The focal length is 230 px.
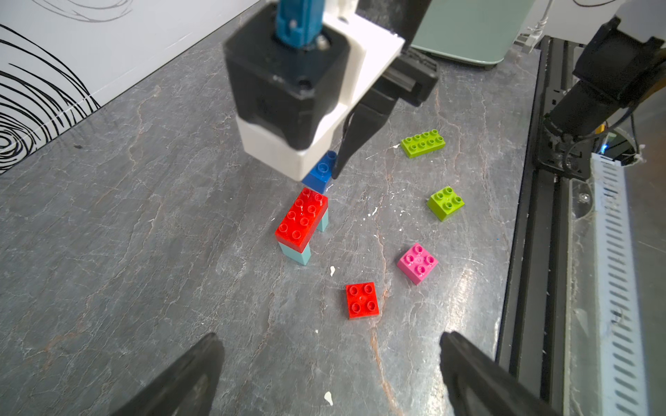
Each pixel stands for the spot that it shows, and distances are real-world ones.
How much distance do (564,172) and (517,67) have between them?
27.3cm

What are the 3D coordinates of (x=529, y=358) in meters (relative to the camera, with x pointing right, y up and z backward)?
(0.203, -0.142, -0.237)

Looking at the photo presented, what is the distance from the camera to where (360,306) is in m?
0.246

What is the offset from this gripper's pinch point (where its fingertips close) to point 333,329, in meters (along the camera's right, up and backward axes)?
(0.002, -0.072, -0.157)

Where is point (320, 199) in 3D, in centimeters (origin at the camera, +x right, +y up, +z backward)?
(-1.2, 1.1, -26.1)

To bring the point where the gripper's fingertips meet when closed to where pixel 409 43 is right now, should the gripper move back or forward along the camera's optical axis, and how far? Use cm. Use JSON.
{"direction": "forward", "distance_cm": 4.0}

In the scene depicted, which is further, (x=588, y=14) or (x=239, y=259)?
(x=588, y=14)

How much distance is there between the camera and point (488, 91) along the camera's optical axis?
1.474ft

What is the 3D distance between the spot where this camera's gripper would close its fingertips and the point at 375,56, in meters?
0.121

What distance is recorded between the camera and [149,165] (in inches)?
14.34

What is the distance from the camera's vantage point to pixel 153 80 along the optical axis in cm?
47.1

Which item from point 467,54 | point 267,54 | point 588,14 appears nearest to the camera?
point 267,54

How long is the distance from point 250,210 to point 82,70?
17.05 inches

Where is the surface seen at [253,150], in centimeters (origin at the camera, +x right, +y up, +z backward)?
(-3.1, 2.3, -9.5)

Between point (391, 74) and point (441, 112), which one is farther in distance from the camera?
point (441, 112)

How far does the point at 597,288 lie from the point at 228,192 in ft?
1.562

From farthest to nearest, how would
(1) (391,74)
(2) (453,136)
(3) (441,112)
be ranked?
1. (3) (441,112)
2. (2) (453,136)
3. (1) (391,74)

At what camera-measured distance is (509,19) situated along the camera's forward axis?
403 mm

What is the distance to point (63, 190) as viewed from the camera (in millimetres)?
342

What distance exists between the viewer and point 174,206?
0.329 m

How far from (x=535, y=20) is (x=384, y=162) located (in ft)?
1.375

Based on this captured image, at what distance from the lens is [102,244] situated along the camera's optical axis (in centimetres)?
30.2

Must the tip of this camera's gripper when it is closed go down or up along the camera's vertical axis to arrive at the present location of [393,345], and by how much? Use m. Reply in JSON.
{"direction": "down", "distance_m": 0.084}

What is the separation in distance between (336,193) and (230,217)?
15.1 centimetres

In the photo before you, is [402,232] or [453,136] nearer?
[402,232]

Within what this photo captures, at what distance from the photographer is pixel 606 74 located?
0.297 metres

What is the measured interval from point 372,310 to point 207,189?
27.6cm
